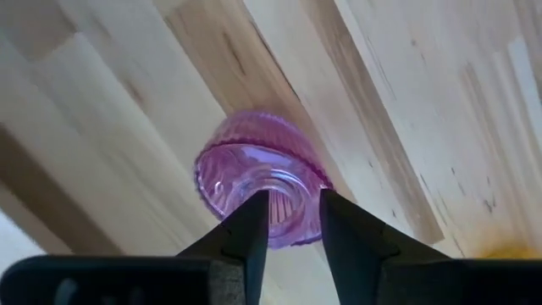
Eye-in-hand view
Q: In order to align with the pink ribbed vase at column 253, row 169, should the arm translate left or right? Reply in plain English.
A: Pretty sure it's left.
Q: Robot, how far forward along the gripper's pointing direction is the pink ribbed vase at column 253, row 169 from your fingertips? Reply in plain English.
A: Roughly 1.7cm ahead of the tips.
